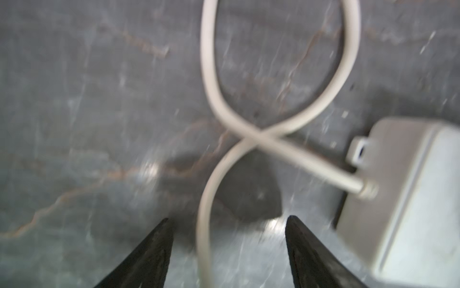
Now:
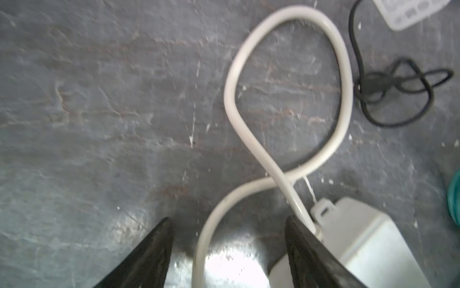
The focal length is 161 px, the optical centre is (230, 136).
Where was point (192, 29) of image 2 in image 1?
out of view
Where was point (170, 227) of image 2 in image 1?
on the gripper
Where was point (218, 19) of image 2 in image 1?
out of view
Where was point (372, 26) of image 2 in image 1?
out of view
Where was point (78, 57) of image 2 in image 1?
out of view
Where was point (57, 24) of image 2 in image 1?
out of view
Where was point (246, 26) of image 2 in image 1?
out of view
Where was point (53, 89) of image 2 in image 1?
out of view
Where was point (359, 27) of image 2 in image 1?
out of view
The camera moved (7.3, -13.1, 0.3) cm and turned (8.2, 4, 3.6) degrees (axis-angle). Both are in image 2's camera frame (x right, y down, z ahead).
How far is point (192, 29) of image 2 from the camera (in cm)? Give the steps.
Match in image 1: out of view, so can't triangulate
Depth ≈ 9.9 cm
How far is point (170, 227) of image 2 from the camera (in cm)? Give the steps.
Match in image 1: it moves with the camera, so can't triangulate
Depth ≈ 9.2 cm
